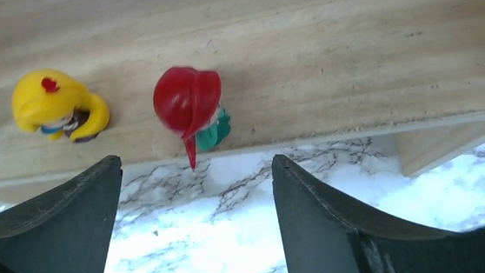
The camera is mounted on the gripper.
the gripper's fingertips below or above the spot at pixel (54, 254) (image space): above
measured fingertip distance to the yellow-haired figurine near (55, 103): 3.1 in
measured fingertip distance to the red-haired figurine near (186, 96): 1.2 in
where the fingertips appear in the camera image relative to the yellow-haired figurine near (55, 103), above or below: below
